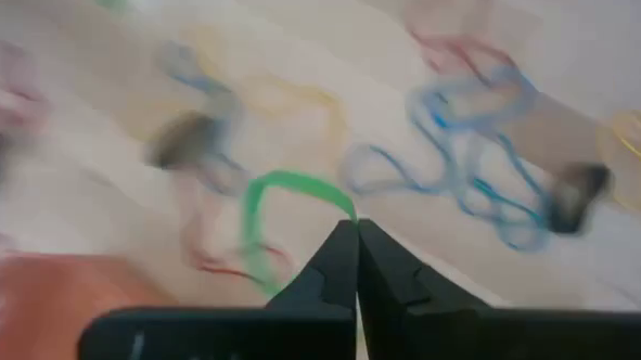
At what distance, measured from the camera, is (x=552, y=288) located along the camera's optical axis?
9.69 inches

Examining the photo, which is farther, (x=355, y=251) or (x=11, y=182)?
(x=11, y=182)

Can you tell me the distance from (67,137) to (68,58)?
0.236 feet

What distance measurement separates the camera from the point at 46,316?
29.1cm

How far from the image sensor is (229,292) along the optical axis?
28.0cm

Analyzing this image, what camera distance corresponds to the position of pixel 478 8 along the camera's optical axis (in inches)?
10.35

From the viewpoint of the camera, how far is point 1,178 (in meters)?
0.317

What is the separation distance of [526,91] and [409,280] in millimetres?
242

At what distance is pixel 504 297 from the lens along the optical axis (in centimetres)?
25.1

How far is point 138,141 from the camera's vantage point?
299mm

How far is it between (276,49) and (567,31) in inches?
8.51

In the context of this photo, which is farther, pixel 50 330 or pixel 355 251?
pixel 50 330

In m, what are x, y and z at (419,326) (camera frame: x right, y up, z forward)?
(0.016, -0.023, 0.055)

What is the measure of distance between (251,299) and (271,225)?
0.202 feet

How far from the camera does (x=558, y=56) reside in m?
0.253

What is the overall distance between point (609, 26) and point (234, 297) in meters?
0.341

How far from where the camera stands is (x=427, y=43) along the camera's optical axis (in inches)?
10.52

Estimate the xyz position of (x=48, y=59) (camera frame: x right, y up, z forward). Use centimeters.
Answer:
(-24.8, 11.0, 31.5)

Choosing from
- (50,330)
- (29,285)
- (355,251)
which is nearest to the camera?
(355,251)

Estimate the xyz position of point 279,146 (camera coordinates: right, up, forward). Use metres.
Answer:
(-0.033, 0.026, 0.280)

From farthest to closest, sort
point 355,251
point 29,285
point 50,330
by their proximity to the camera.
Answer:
point 50,330, point 29,285, point 355,251

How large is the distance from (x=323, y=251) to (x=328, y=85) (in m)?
0.213
